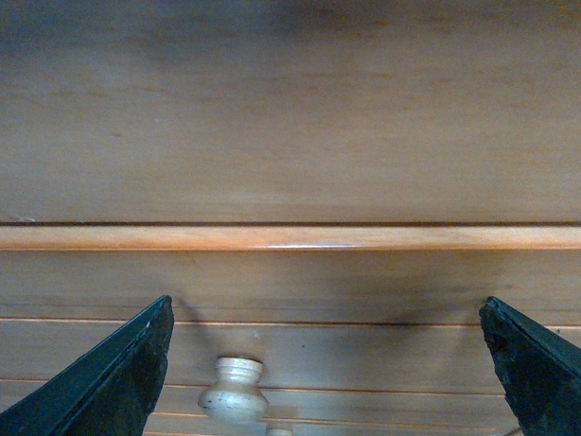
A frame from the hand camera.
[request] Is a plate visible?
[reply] nope
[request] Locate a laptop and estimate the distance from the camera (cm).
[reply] not in view
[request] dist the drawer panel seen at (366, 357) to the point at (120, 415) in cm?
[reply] 7.9 cm
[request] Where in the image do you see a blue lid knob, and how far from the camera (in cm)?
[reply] no blue lid knob in view
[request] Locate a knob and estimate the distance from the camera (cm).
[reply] (235, 390), 12.4 cm
